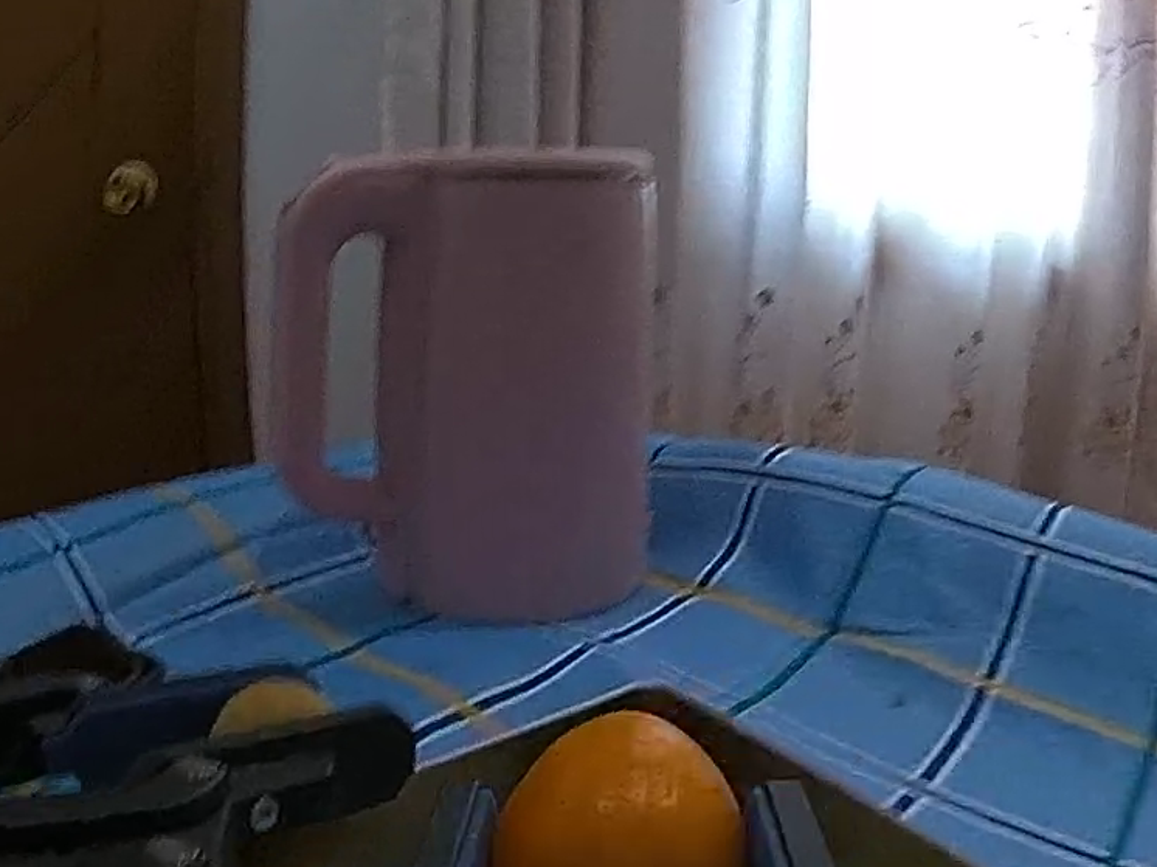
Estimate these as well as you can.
The pink jug seen at (x=503, y=506) is roughly 17.2cm across.
The pink jug seen at (x=503, y=506) has a depth from the camera of 42.7cm.
